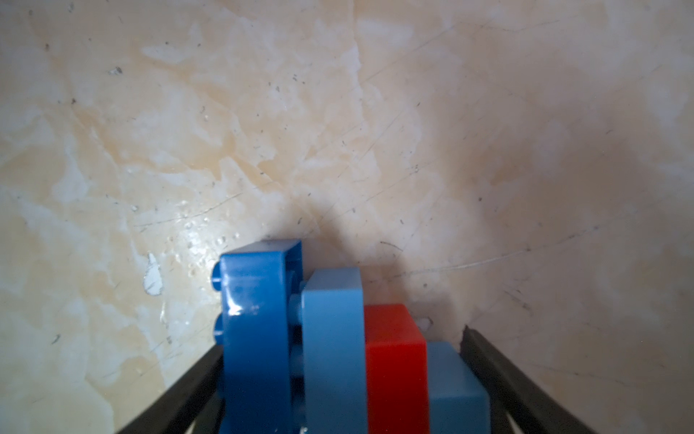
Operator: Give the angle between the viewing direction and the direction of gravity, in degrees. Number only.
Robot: 1
